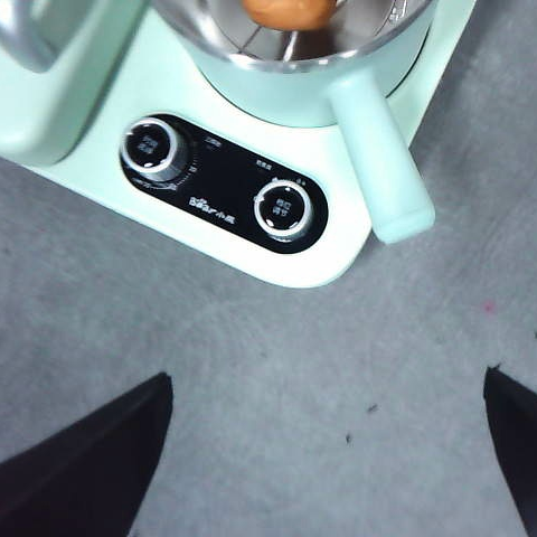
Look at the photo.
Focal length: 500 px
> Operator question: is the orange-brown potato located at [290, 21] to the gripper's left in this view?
yes
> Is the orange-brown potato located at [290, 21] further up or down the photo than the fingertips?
up
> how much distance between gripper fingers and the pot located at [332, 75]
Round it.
around 16 centimetres
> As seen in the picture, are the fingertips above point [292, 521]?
yes
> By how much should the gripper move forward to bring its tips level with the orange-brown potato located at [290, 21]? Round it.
around 16 centimetres
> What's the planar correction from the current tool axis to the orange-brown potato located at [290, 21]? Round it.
left 2 centimetres, then up 9 centimetres
